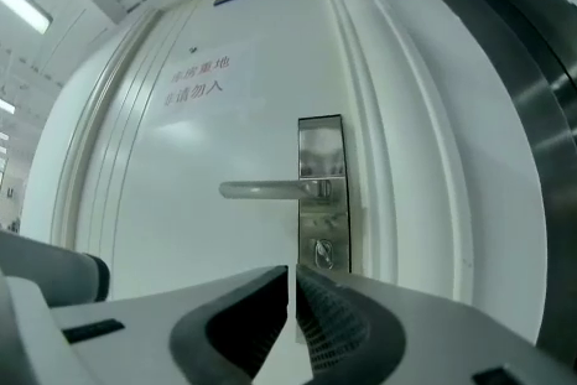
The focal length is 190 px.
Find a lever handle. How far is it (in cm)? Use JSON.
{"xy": [294, 190], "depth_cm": 20.6}
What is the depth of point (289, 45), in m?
0.37
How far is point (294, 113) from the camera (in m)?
0.31
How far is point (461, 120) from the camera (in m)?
0.21
